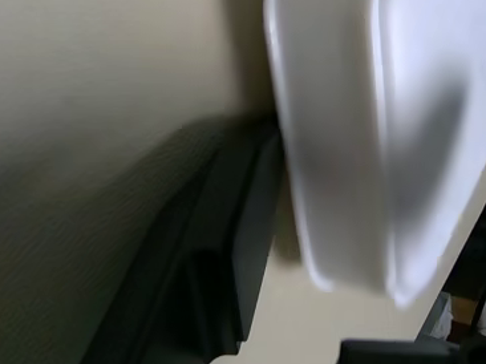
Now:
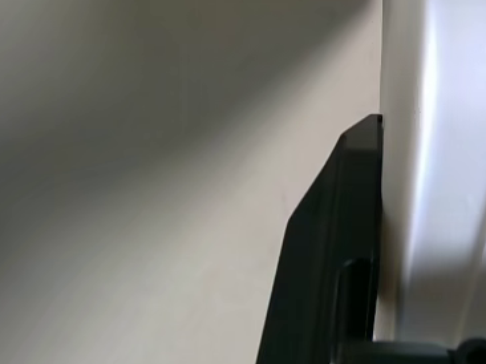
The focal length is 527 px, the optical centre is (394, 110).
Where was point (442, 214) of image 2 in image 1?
moved
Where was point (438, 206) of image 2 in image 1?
moved
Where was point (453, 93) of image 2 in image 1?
moved
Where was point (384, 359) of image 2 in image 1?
on the gripper
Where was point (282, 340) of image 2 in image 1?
on the gripper
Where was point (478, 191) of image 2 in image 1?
moved
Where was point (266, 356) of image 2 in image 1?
on the gripper
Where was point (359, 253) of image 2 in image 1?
on the gripper
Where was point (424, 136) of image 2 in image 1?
moved
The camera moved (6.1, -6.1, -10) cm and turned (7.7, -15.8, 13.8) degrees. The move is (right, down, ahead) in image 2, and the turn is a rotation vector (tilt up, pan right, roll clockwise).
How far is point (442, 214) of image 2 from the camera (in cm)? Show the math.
Same point in image 1: it moved, so can't triangulate
Depth ≈ 7.7 cm
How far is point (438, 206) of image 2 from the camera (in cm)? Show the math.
Same point in image 1: it moved, so can't triangulate
Depth ≈ 7.7 cm
